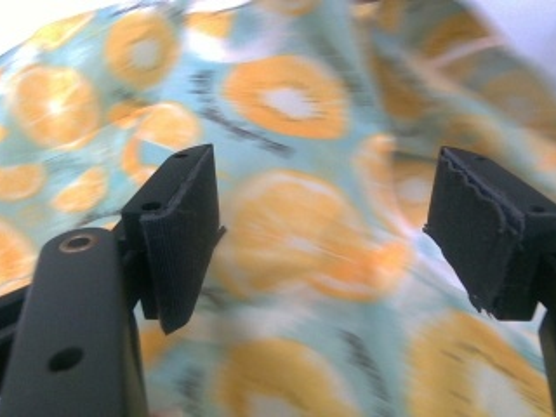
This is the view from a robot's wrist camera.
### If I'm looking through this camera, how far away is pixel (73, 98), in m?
Pixel (73, 98) sits about 0.234 m away.

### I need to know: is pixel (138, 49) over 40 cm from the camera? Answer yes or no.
No.

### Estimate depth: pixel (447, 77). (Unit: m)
About 0.334 m.

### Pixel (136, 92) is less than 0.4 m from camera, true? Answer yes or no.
Yes.

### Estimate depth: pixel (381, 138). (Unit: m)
0.187 m or so.

